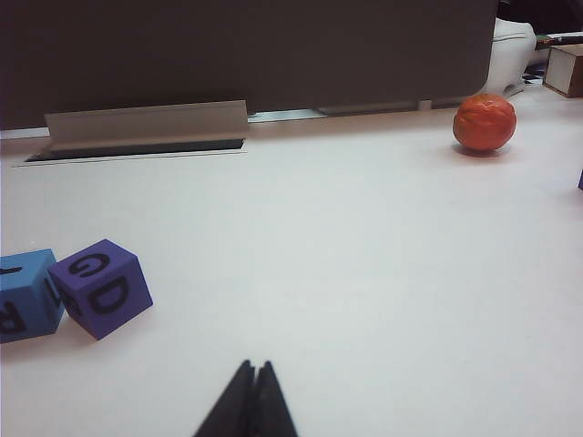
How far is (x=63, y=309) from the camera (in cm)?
35.7

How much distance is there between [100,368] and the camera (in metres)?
0.301

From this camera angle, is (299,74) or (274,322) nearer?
(274,322)

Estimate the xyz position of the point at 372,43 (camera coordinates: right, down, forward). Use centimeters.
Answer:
(12.5, -29.0, 69.2)

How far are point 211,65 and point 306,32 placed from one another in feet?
0.565

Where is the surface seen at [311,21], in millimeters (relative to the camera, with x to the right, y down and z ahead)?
(23, -318, 676)

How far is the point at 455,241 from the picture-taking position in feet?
1.312

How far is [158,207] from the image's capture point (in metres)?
0.517

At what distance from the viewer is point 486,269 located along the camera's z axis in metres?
0.362

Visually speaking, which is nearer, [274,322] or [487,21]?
[274,322]

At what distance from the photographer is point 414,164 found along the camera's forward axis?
565 mm

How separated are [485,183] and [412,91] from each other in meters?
0.303

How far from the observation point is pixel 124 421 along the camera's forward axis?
26.2cm

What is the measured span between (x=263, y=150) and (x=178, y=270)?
1.021ft

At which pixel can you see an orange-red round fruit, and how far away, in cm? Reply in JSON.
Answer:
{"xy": [483, 123], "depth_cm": 53.7}

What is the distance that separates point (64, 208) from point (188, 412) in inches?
15.07

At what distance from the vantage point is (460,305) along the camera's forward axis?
326 millimetres

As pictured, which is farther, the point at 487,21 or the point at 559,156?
the point at 487,21
